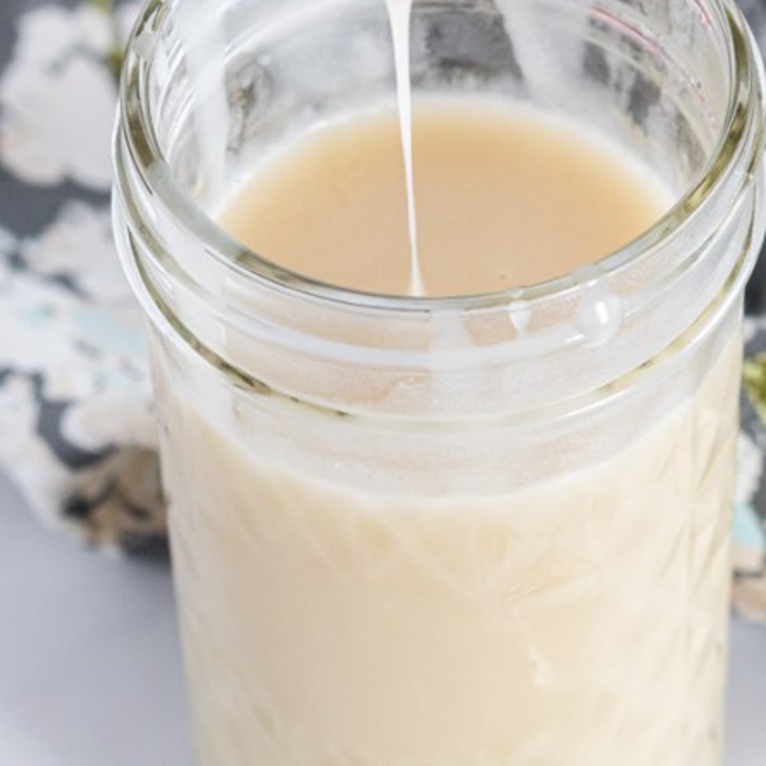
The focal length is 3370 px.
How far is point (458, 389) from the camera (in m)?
0.36
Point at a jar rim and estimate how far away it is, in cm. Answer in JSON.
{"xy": [506, 300], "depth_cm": 34.6}
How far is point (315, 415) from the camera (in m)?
0.36
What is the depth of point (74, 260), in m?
0.50
